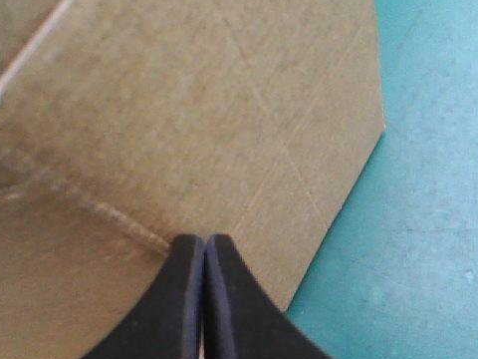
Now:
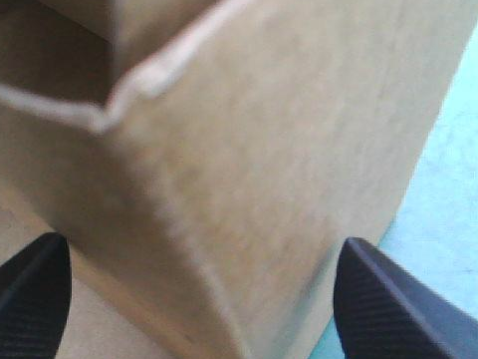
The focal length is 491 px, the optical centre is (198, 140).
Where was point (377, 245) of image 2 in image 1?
[328, 202]
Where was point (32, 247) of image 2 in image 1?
on the gripper
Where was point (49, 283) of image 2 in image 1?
on the gripper
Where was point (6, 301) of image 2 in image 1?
on the gripper
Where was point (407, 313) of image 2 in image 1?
on the gripper
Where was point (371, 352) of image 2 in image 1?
on the gripper
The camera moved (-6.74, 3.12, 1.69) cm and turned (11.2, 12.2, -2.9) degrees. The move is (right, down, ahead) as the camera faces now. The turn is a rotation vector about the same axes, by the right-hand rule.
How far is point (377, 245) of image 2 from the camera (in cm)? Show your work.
Same point in image 1: (328, 202)
Lens distortion: small
With the camera's turn undone = (328, 202) rotated by (-11.2, -12.2, 2.9) degrees = (218, 304)
Parallax in x = 218 - 377 = -159 px
Pixels from centre = 218 - 198 = 20 px
Depth = (focal length · move right - pixels from centre · move ahead) / parallax = (491 · (-6.74) - 20 · 1.69) / (-159) = (-3309.34 - 33.8) / (-159) = -3343.14 / (-159) = 21.0 cm
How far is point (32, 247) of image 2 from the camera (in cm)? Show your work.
Same point in image 1: it moves with the camera, so can't triangulate
Estimated depth ≈ 10.7 cm
